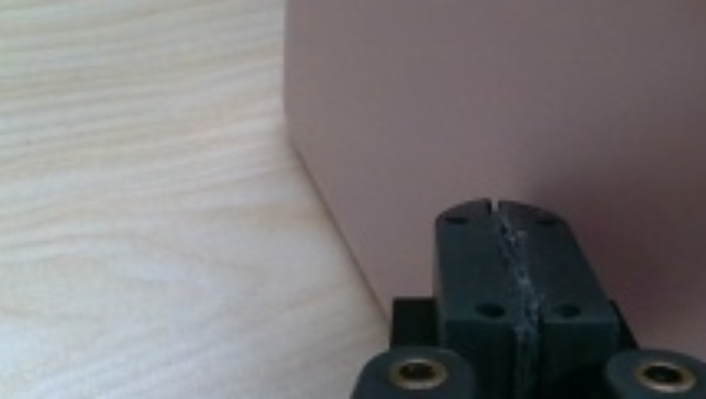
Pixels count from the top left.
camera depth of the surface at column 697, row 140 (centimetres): 7.2
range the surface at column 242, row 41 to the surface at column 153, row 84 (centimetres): 3.4
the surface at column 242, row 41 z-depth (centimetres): 23.8
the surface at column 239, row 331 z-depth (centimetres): 16.9
